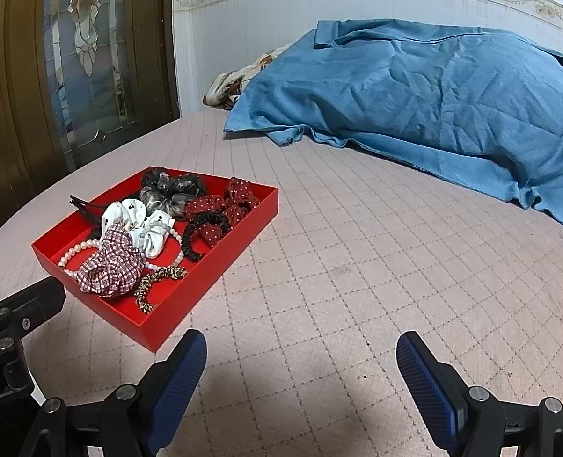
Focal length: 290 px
Question: At what distance from the camera does the bed at (400, 269) appear (mm)? Digits only.
Answer: 285

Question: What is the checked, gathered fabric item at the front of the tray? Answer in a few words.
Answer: A hair scrunchie

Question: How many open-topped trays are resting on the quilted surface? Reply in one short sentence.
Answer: There is one open-topped tray.

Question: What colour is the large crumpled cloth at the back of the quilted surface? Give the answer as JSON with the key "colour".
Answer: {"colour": "blue"}

Question: In this picture, how far from the camera is the surface at (283, 257) (mm)? Digits only.
Answer: 303

Question: Is the blue cloth at (446, 106) further away from the camera than the surface at (429, 227)? Reply YES or NO.
Answer: YES

